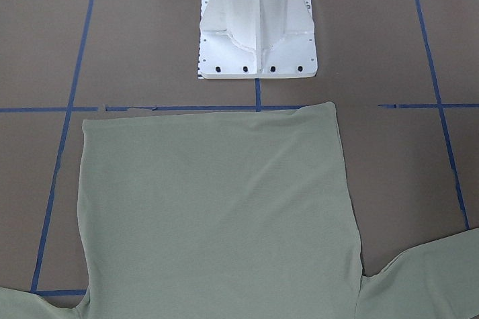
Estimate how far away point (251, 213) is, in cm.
89.1
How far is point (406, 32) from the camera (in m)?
1.12
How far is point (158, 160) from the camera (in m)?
0.93
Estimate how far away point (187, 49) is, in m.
1.06
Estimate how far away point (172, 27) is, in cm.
108.3
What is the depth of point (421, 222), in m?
0.90
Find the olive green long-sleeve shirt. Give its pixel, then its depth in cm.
(228, 300), 81.6 cm
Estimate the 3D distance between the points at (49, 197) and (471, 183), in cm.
83.2
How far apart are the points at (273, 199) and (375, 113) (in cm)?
31.0
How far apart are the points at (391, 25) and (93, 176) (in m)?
0.77
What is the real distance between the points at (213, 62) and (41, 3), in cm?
45.7
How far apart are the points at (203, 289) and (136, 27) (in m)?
0.66
